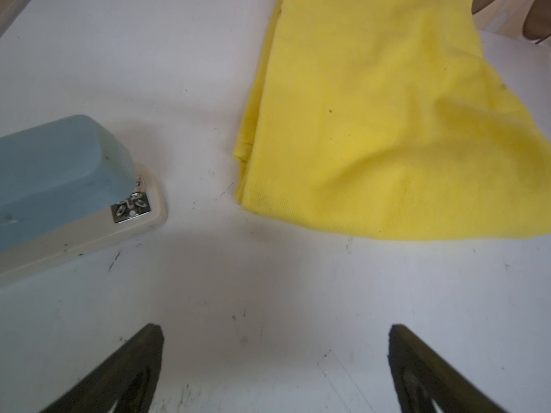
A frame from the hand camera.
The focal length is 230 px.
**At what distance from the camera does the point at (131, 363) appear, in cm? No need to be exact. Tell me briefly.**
Measured from the camera, the point at (131, 363) is 8 centimetres away.

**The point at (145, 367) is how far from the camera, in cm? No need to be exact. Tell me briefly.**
The distance between the lens and the point at (145, 367) is 8 centimetres.

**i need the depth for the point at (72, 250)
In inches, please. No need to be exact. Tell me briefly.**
From where the picture was taken, the point at (72, 250) is about 5 inches away.

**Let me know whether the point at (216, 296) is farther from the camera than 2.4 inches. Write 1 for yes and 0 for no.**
1

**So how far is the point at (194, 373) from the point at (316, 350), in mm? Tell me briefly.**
As the crow flies, the point at (194, 373) to the point at (316, 350) is 72 millimetres.

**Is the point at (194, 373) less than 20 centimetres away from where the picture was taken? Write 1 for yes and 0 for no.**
1

